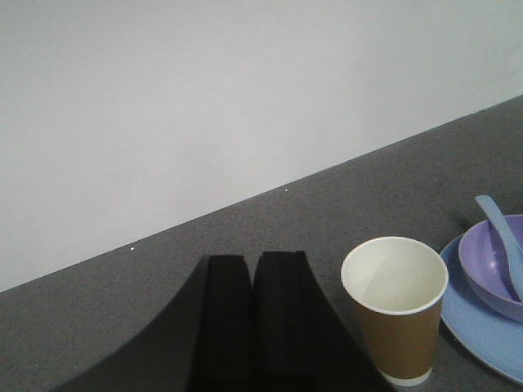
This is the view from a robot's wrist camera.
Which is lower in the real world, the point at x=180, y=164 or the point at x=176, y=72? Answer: point at x=180, y=164
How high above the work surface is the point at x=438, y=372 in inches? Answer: 0.0
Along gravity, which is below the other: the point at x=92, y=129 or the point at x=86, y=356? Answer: point at x=86, y=356
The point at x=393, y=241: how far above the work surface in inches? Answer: 5.1
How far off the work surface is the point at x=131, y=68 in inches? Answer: 11.2
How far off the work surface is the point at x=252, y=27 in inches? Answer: 11.2
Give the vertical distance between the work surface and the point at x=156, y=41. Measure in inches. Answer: 12.1
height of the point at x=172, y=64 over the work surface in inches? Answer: 10.7
